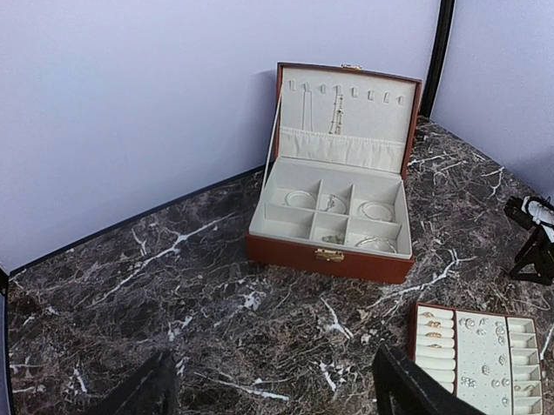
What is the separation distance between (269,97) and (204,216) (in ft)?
0.82

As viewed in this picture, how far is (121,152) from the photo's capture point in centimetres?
44.0

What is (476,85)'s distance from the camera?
663 millimetres

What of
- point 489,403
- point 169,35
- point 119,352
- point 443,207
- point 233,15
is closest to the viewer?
point 489,403

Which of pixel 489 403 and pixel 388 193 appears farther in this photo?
pixel 388 193

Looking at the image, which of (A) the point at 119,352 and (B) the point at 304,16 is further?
(B) the point at 304,16

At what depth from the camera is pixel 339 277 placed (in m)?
0.42

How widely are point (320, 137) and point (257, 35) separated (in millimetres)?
209

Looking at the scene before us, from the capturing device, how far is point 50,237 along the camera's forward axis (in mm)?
440

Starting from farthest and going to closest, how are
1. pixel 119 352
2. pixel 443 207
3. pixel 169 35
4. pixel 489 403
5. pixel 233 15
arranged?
pixel 443 207 > pixel 233 15 > pixel 169 35 > pixel 119 352 > pixel 489 403

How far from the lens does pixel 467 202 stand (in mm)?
525

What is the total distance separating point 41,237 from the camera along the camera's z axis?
0.43 m

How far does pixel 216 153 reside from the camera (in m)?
0.55

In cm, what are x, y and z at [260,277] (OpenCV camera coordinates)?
(-2.3, 9.9, 41.8)

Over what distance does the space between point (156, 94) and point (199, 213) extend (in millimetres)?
215

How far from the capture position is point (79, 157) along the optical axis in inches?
15.75

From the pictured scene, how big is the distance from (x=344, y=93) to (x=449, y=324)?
1.241ft

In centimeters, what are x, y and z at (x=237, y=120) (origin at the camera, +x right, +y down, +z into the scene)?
(-7.2, -15.9, 52.9)

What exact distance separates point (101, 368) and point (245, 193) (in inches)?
14.89

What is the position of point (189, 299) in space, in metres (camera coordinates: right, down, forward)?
(-0.121, 0.128, 0.389)

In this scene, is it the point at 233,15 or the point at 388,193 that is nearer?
the point at 233,15

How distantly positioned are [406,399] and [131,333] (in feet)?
1.25

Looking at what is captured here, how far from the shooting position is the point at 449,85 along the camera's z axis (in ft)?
2.45
